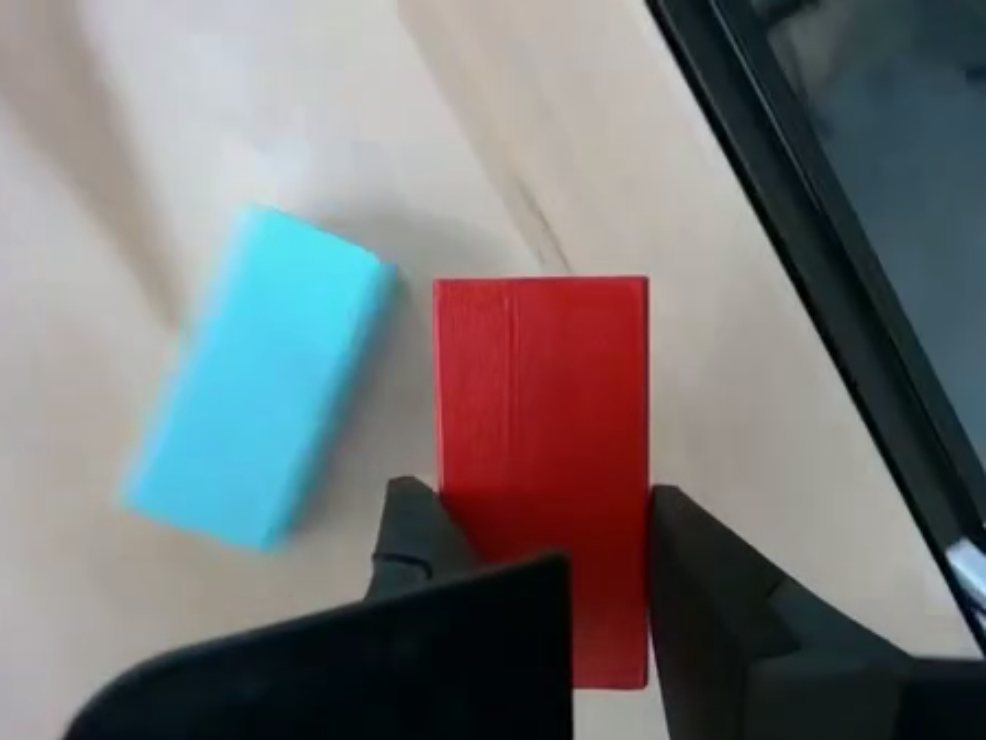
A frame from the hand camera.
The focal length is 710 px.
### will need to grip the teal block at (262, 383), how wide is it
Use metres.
0.028 m

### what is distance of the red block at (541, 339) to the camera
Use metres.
0.096 m

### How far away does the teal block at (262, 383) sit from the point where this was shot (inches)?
5.2 in

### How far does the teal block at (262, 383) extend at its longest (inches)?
2.4 in

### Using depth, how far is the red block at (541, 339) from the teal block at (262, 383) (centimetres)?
6.6 cm

